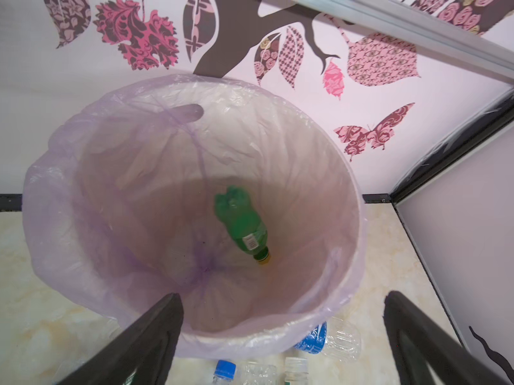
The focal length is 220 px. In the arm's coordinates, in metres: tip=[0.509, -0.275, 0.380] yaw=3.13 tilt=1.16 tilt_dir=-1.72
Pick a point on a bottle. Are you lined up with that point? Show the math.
Bottle: pixel (334, 338)
Where the gripper would land if it went straight down: (250, 327)
Gap right in the image ≈ 0.231 m
Gap up in the image ≈ 0.021 m (measured in the arm's xy plane; from this camera angle, the point appears below the landing spot)
Image right, in the arm's axes = (cos(yaw), sin(yaw)) = (cos(3.13), sin(3.13)) = (-1.000, 0.012)
Image up, in the arm's axes = (-sin(yaw), cos(yaw)) = (-0.012, -1.000)
Move = gap right × image right + gap up × image up = 0.231 × (-1.000, 0.012) + 0.021 × (-0.012, -1.000) = (-0.231, -0.018) m
New position = tip + move = (0.509, -0.275) + (-0.231, -0.018) = (0.278, -0.293) m
Length of the move = √((-0.231)² + (-0.018)²) = 0.232 m
Lined up (within 0.02 m)? 0.232 ≥ 0.02, so no
